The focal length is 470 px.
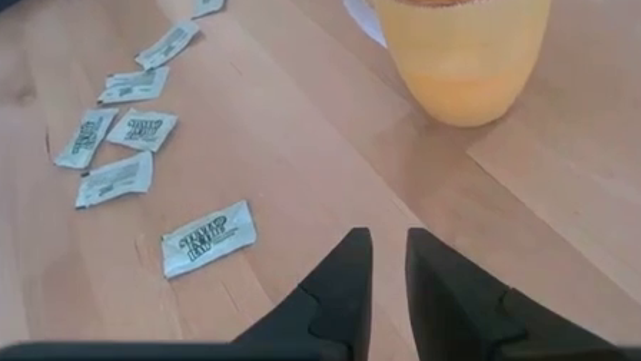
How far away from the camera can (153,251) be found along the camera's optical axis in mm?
300

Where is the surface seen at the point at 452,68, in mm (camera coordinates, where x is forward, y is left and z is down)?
(225, -65, -55)

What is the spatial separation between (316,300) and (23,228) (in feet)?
1.157

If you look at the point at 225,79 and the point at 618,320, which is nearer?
the point at 618,320

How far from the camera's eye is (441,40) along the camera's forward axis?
0.211 metres

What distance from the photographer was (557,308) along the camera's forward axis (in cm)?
20.9

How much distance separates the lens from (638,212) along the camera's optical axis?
0.221 metres

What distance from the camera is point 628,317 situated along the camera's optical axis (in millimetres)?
198

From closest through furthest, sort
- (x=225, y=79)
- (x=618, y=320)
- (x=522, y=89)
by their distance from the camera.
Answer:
(x=618, y=320), (x=522, y=89), (x=225, y=79)

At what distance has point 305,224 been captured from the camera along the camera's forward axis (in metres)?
0.277

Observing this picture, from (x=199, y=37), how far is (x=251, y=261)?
233mm

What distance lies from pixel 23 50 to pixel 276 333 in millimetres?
556

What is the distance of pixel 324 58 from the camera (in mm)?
353

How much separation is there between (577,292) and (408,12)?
0.150 meters

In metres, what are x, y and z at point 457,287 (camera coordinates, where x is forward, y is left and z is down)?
(0.075, -0.022, 0.017)

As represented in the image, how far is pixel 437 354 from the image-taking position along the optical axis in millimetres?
80

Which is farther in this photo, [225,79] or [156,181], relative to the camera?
[225,79]

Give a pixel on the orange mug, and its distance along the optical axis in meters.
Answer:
(465, 15), 0.195 meters
